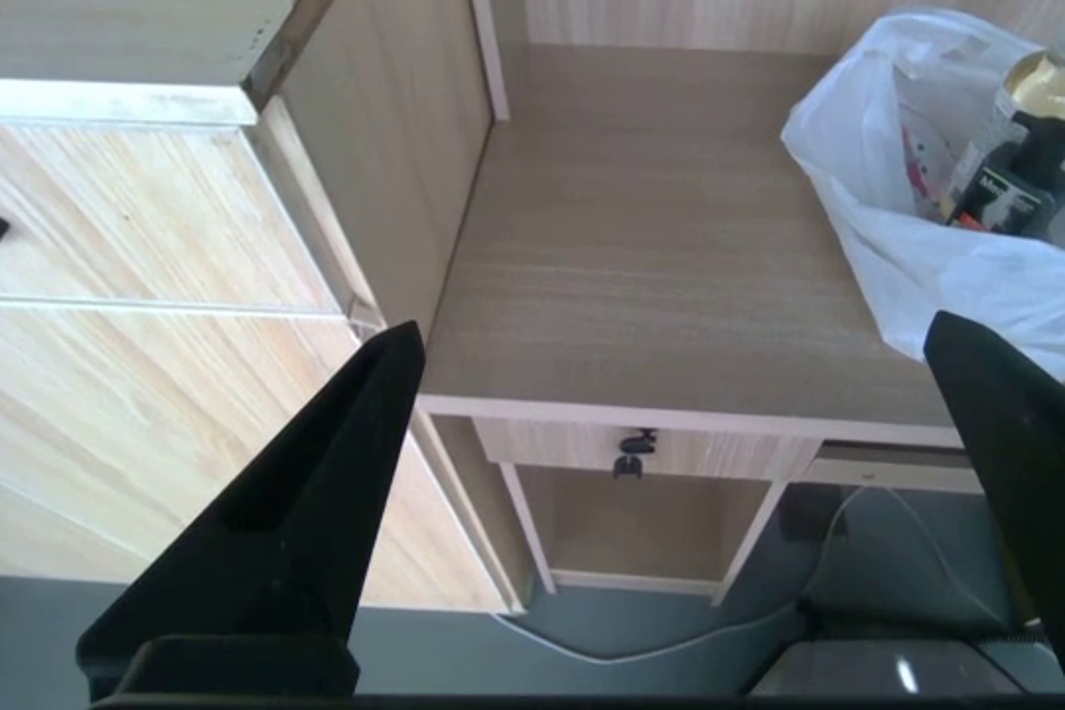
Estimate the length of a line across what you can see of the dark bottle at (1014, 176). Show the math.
True size: about 6.3 cm
Edge pixels: (985, 158), (1062, 206)
Size in pixels = sqrt((1062 - 985)^2 + (206 - 158)^2) = 91 px
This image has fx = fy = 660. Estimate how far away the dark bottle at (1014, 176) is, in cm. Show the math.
Depth = focal length * true size / size in pixels = 660 * 6.3 / 91 = 45.7 cm
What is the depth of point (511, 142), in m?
0.634
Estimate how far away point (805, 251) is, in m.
0.555
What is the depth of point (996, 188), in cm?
47.8
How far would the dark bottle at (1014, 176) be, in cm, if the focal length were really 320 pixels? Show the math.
Depth = focal length * true size / size in pixels = 320 * 6.3 / 91 = 22.2 cm
